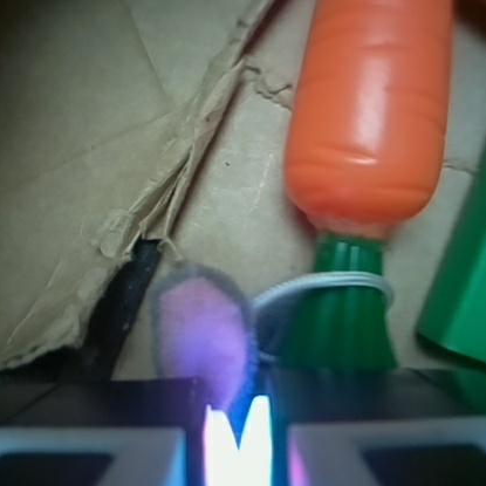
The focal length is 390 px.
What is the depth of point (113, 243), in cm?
8.0
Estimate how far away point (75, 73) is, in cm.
9.5
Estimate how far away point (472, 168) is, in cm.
8.5
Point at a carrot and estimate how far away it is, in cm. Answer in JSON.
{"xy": [364, 150], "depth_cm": 6.5}
